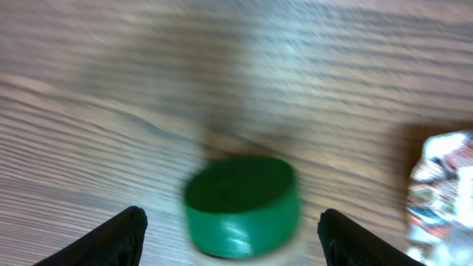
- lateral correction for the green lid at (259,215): Right
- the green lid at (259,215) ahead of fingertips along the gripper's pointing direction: 1.9 cm
